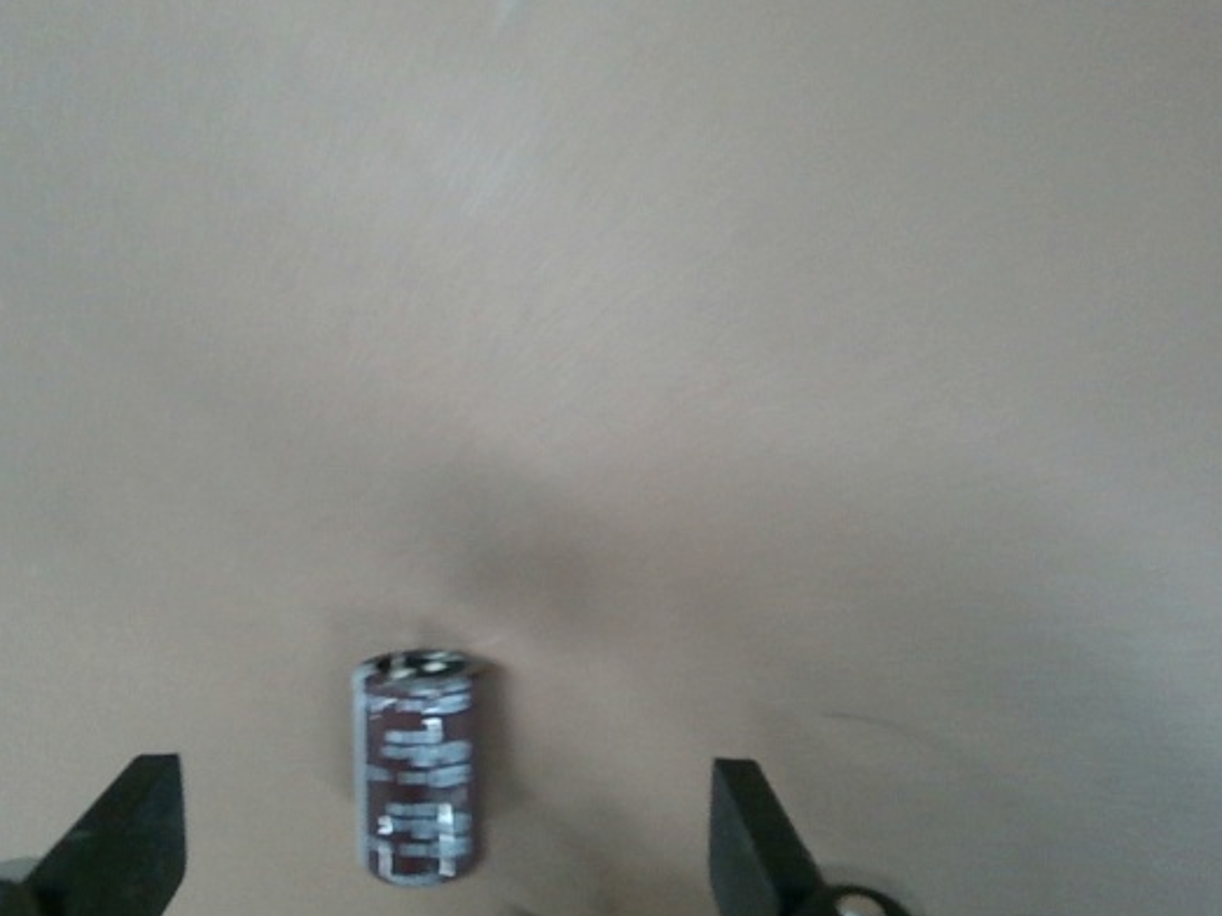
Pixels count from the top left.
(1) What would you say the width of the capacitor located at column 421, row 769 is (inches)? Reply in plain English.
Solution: The capacitor located at column 421, row 769: about 1.1 inches.
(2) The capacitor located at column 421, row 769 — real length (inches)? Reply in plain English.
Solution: That's around 2.0 inches.
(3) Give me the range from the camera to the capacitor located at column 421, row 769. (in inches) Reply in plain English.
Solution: Somewhere near 7.9 inches.
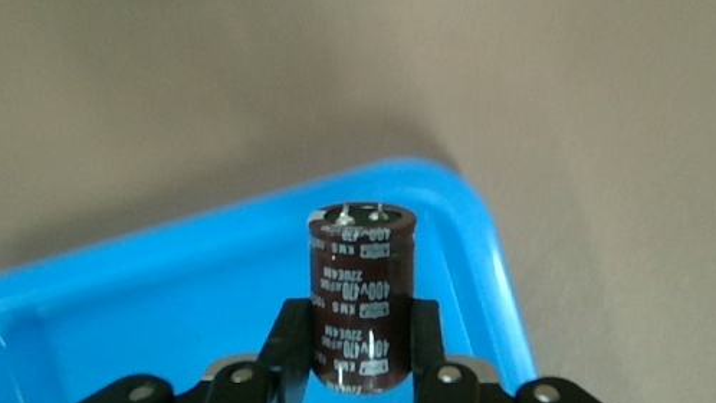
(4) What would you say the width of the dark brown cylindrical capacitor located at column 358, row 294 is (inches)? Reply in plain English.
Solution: The dark brown cylindrical capacitor located at column 358, row 294: about 1.1 inches.
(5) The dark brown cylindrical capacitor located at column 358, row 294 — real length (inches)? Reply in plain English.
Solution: That's around 2.0 inches.
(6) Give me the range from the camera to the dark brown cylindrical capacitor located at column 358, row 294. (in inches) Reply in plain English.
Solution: Somewhere near 5.8 inches.
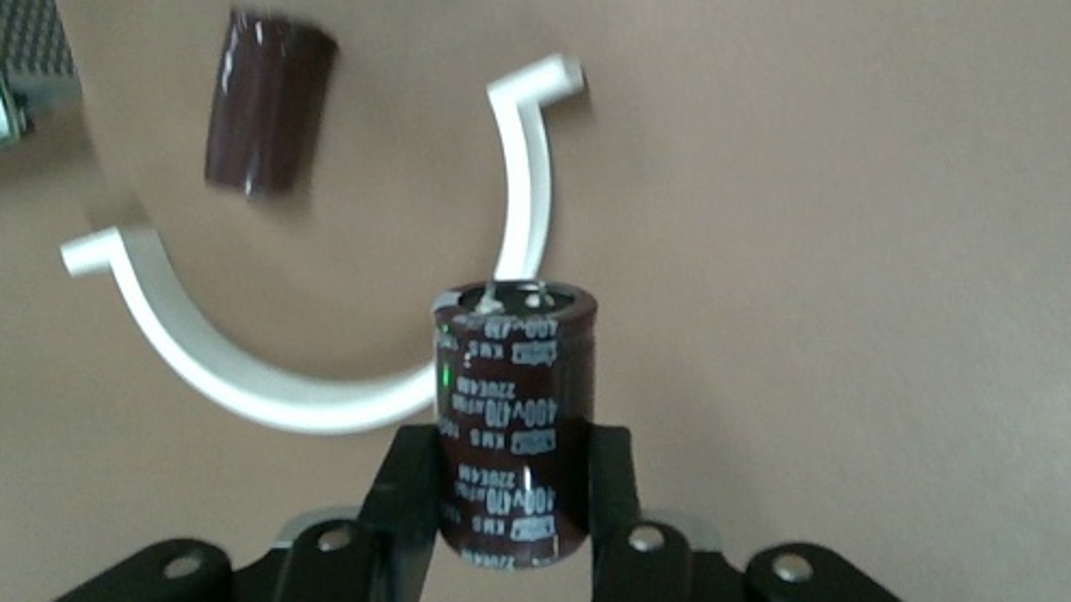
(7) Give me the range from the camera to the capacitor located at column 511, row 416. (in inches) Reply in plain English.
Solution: Somewhere near 5.7 inches.
